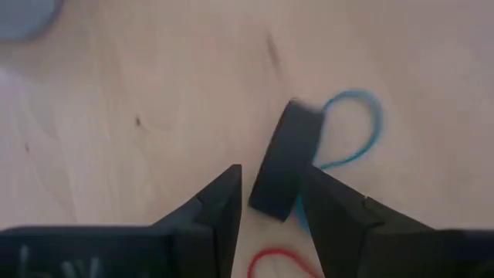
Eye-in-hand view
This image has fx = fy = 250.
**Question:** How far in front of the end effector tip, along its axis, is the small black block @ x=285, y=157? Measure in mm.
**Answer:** 12 millimeters

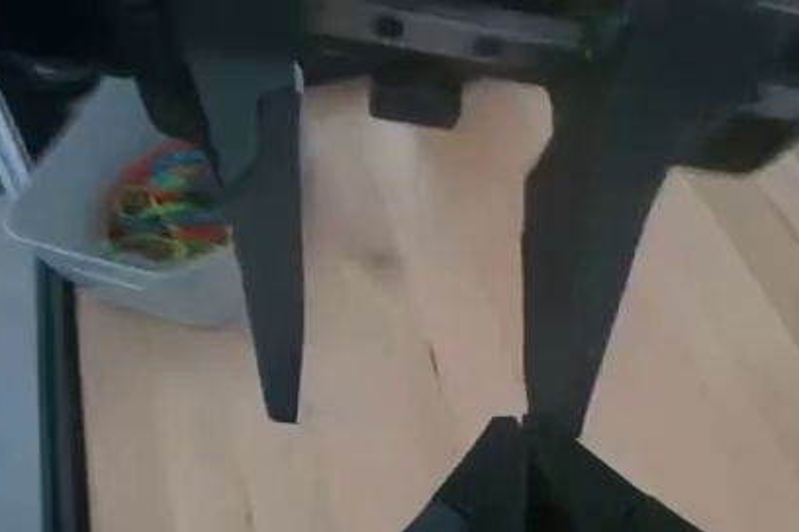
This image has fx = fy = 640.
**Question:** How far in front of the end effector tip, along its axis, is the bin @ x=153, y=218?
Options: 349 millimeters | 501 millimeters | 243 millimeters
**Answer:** 349 millimeters

